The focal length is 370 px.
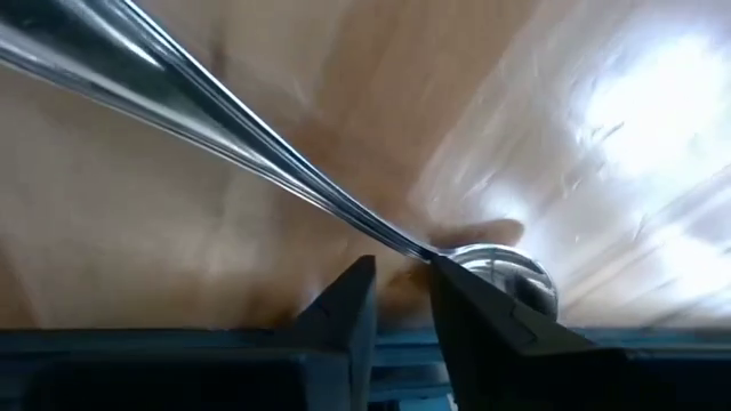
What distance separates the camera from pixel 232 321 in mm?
135

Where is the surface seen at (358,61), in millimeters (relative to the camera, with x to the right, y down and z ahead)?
(-3, -29, 73)

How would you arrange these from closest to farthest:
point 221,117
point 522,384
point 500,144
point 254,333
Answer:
point 522,384
point 221,117
point 500,144
point 254,333

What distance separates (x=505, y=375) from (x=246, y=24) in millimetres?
74

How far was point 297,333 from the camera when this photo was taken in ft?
0.20

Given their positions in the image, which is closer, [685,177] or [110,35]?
[110,35]

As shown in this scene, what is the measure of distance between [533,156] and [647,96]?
1.21 inches

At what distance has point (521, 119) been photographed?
0.09 m

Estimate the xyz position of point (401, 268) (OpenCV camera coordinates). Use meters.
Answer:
(0.010, 0.021, 0.125)

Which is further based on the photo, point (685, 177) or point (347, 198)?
point (685, 177)

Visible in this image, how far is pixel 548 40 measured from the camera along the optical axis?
0.254 feet

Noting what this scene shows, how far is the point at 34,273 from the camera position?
3.98 inches

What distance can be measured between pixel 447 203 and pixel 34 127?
0.10 metres

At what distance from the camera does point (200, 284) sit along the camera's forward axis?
0.12 meters

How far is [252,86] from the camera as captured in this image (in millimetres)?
73

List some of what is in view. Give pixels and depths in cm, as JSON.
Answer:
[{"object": "metal spoon", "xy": [230, 126], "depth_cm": 7.7}]

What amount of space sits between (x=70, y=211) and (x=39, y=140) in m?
0.02

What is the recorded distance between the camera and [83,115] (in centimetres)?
7.1
